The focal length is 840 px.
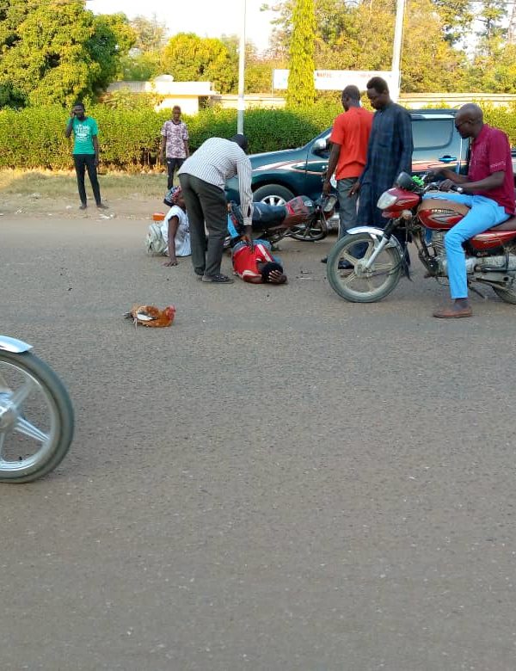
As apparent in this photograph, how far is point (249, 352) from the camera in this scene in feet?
20.7

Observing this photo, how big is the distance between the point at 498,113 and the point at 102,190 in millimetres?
14301

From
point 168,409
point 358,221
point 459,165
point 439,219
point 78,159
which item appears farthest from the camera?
point 78,159

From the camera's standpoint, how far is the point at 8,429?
3.93 metres

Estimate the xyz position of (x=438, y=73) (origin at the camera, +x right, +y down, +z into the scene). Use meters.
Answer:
(10.91, -15.86, 51.12)

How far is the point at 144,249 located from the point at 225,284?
265 centimetres

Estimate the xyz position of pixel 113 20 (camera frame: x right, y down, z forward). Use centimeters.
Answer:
(-700, -1532, 4103)

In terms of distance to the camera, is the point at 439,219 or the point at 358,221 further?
the point at 358,221

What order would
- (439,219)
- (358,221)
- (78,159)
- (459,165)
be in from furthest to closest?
(78,159) → (459,165) → (358,221) → (439,219)

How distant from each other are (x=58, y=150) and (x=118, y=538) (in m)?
21.7

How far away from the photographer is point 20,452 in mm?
4258

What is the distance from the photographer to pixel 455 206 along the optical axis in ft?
24.3

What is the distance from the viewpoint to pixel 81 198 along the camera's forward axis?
15125mm

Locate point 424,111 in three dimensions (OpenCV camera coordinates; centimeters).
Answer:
(246, -332, 1250)

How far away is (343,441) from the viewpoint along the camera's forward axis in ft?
14.9

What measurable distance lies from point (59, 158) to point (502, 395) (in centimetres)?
2045

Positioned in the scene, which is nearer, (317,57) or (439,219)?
(439,219)

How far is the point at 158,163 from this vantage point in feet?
81.3

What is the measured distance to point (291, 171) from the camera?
12336mm

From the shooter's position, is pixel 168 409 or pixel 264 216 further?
pixel 264 216

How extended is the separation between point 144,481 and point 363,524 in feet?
3.57

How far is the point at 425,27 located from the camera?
50.1m

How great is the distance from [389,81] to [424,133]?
12.4 m
